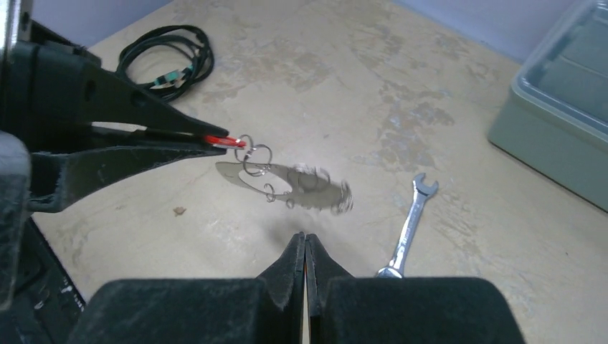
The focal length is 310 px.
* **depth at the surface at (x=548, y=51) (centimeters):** 33.4
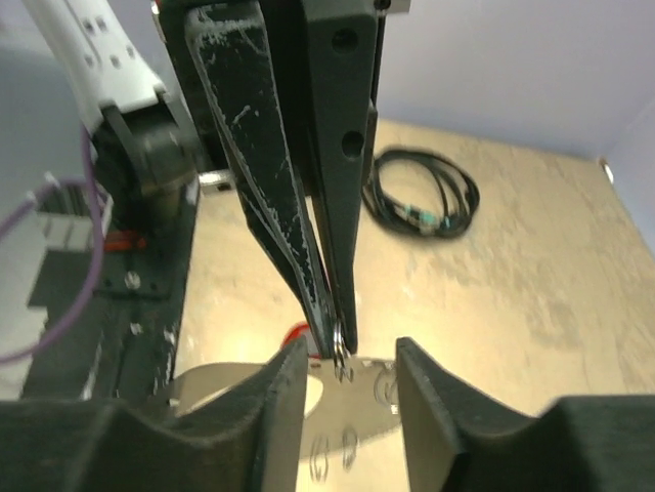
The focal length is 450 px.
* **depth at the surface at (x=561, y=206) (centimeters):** 70.6
